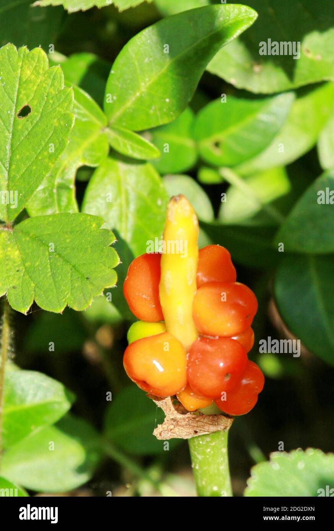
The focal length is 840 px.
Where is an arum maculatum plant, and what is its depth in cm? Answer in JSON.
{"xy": [193, 342], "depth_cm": 11.3}
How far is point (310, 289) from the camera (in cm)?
16.8
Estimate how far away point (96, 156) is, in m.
0.144
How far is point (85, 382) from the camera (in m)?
0.192
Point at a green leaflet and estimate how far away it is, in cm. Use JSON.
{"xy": [168, 64], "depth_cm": 13.7}
